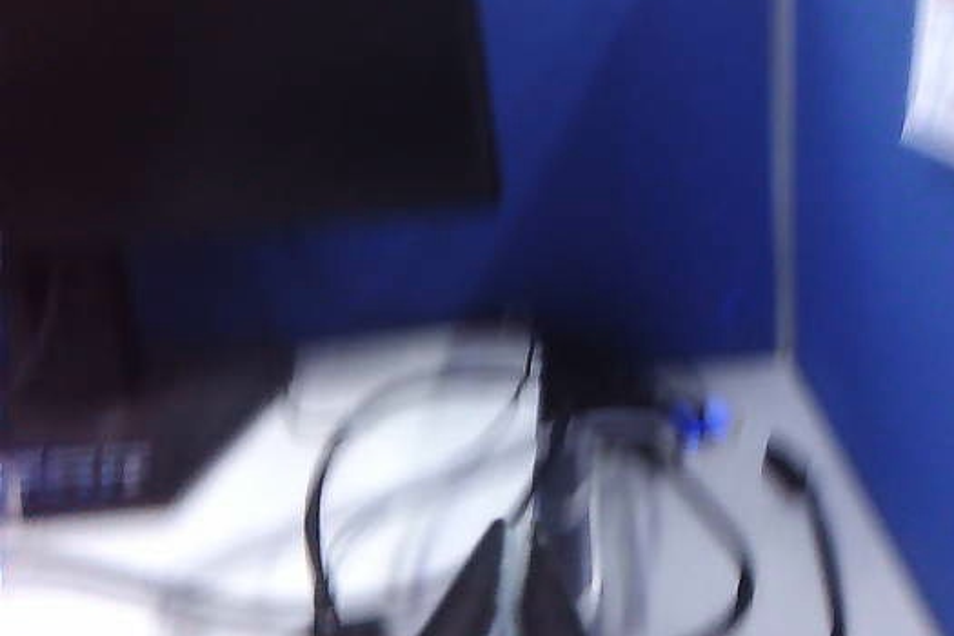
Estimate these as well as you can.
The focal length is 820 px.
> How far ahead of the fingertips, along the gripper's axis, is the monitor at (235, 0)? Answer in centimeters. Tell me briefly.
38.0 cm in the pointing direction.
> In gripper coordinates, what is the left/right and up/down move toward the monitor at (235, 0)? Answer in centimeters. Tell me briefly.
Move the gripper 19.3 cm left and 5.6 cm down.
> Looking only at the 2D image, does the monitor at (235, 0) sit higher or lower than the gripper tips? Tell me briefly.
In the 2D image, the monitor at (235, 0) appears higher than the gripper tips.
